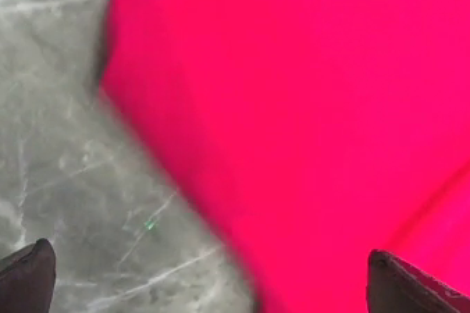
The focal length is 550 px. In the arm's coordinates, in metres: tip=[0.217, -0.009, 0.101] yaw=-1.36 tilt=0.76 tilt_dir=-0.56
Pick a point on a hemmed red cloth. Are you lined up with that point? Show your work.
Hemmed red cloth: pixel (366, 57)
Where the gripper would land, going straight down: (90, 167)
Error right in the image ≈ 0.148 m
Error up in the image ≈ 0.037 m
Image right, in the arm's axes = (cos(yaw), sin(yaw)) = (cos(-1.36), sin(-1.36)) = (0.209, -0.978)
Image up, in the arm's axes = (-sin(yaw), cos(yaw)) = (0.978, 0.209)
Move = error right * image right + error up * image up = 0.148 * (0.209, -0.978) + 0.037 * (0.978, 0.209) = (0.067, -0.137) m
New position = tip + move = (0.217, -0.009) + (0.067, -0.137) = (0.284, -0.146) m
Length of the move = sqrt(0.067^2 + (-0.137)^2) = 0.153 m
Lined up (within 0.02 m)? 0.153 >= 0.02, so no
